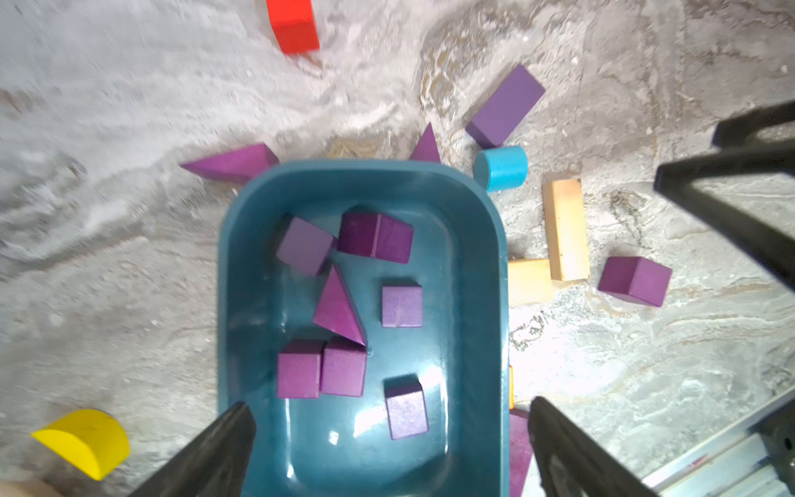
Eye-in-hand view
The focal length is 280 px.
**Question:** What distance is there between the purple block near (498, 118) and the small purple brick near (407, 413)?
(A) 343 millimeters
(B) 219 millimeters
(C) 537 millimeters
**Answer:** (B) 219 millimeters

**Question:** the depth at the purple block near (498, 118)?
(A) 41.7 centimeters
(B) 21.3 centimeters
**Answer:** (B) 21.3 centimeters

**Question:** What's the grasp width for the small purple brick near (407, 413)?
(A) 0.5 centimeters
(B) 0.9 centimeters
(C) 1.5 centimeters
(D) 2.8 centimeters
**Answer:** (D) 2.8 centimeters

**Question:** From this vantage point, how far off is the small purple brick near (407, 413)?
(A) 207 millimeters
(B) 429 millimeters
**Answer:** (A) 207 millimeters

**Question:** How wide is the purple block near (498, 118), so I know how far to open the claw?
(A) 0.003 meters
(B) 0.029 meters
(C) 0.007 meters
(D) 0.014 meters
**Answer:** (B) 0.029 meters

